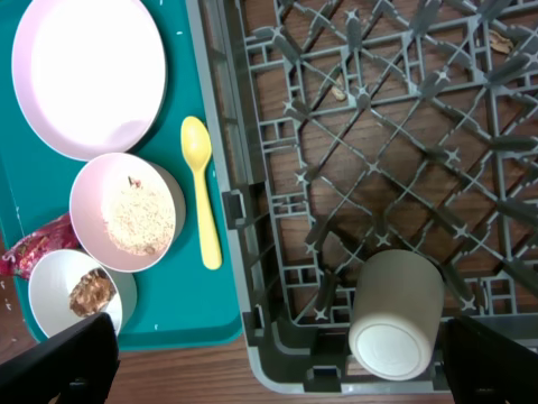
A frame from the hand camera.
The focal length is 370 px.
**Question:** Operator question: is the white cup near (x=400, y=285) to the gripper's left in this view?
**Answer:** No

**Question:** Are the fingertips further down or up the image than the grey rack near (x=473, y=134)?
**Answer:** Down

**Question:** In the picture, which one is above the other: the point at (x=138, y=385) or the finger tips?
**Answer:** The finger tips

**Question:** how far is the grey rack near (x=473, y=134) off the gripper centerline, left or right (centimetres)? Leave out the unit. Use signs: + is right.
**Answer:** +16.5

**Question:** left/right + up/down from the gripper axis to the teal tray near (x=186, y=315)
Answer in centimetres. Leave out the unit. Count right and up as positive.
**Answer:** -10.7, -22.0

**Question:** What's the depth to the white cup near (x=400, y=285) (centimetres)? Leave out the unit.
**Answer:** 27.3

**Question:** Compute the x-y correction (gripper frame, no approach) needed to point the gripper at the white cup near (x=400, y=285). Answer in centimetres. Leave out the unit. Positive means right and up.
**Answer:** +9.0, -10.0

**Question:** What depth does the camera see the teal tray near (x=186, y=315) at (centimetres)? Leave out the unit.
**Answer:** 41.3

